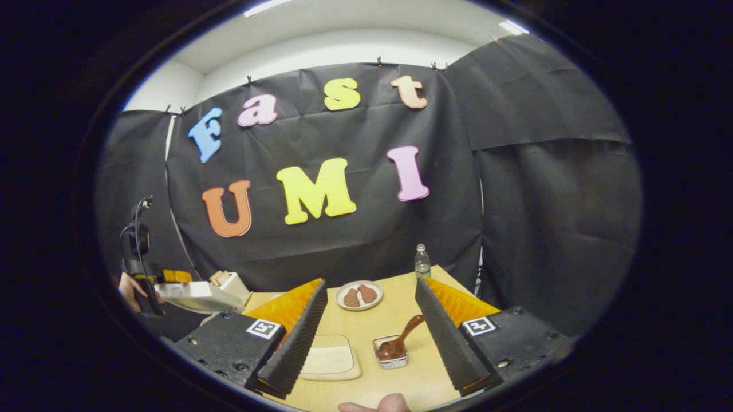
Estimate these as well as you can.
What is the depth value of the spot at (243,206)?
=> about 78.6 cm
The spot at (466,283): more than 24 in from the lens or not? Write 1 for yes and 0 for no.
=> 1
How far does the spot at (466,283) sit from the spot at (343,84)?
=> about 166.0 cm
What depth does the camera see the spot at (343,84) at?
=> about 80.3 cm
